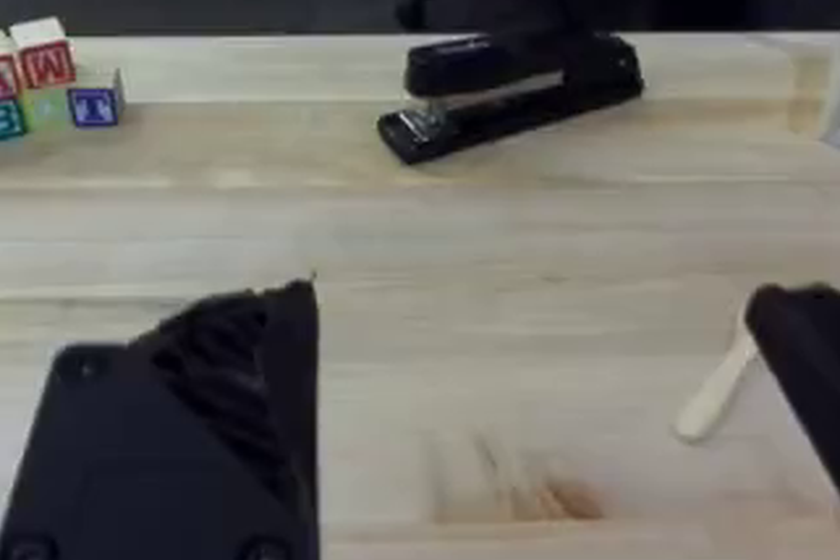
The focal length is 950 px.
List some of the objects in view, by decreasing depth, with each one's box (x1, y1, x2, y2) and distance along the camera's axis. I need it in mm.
1. wooden letter block: [18, 86, 71, 133]; 598 mm
2. wooden letter block: [65, 71, 126, 128]; 597 mm
3. black stapler: [377, 29, 644, 165]; 578 mm
4. wooden letter block: [10, 18, 76, 89]; 575 mm
5. wooden craft stick: [673, 314, 756, 445]; 442 mm

